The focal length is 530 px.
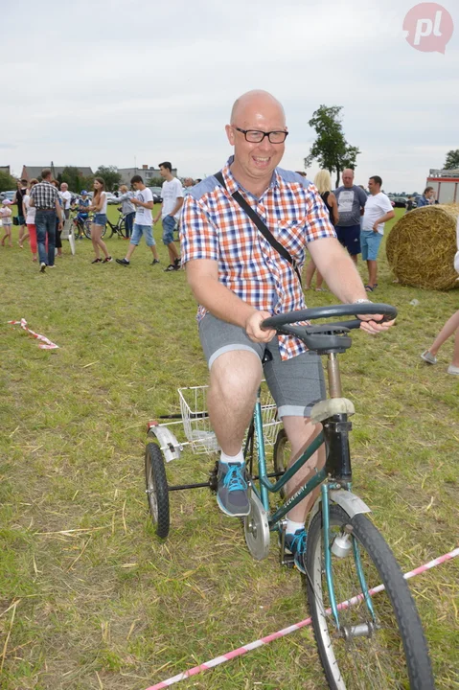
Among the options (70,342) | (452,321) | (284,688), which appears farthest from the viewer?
(70,342)

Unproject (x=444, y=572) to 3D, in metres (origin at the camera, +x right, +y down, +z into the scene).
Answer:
(1.18, 1.25, 2.94)

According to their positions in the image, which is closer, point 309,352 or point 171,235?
point 309,352

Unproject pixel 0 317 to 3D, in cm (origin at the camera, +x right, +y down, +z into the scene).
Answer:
(-354, -42, 824)

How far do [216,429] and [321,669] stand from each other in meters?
1.14

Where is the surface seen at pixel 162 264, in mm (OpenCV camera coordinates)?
(-1755, -2094, 13961)

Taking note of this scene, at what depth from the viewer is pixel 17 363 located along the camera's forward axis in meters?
6.17

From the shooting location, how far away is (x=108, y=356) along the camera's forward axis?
21.3 feet

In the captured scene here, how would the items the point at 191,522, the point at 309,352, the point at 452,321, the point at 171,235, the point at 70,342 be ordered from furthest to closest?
1. the point at 171,235
2. the point at 70,342
3. the point at 452,321
4. the point at 191,522
5. the point at 309,352

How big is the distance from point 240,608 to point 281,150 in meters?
2.29

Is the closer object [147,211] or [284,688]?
[284,688]

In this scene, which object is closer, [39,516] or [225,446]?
[225,446]

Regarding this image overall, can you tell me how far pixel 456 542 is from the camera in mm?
3203

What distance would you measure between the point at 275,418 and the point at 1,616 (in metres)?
1.83

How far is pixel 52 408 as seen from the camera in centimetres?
505

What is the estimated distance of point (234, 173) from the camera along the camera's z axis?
2727 mm

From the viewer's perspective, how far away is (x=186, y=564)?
3.04 meters

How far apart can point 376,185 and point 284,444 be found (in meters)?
7.90

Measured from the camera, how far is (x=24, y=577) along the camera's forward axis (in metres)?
2.89

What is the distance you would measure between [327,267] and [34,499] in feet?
8.25

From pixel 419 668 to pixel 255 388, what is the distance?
1208 mm

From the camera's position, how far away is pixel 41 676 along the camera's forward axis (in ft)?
7.62

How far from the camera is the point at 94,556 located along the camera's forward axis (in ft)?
10.2
